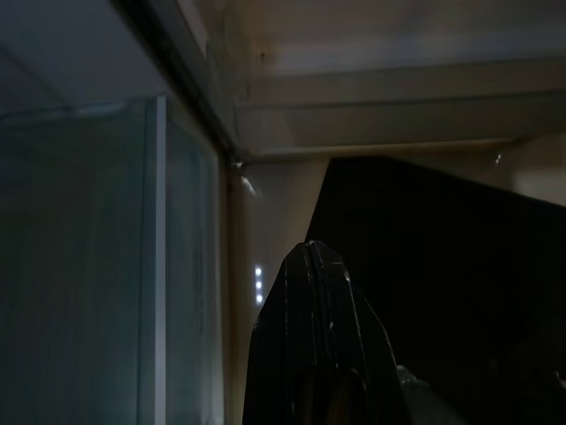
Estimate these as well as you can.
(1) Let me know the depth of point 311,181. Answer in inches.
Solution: 28.2 in
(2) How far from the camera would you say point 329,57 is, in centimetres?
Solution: 39.2 cm
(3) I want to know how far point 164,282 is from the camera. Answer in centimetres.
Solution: 39.5 cm
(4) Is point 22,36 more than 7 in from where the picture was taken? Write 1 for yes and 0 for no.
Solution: 1
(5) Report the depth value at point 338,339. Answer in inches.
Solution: 2.6 in
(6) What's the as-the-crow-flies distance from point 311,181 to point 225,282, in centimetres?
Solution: 26.1 cm
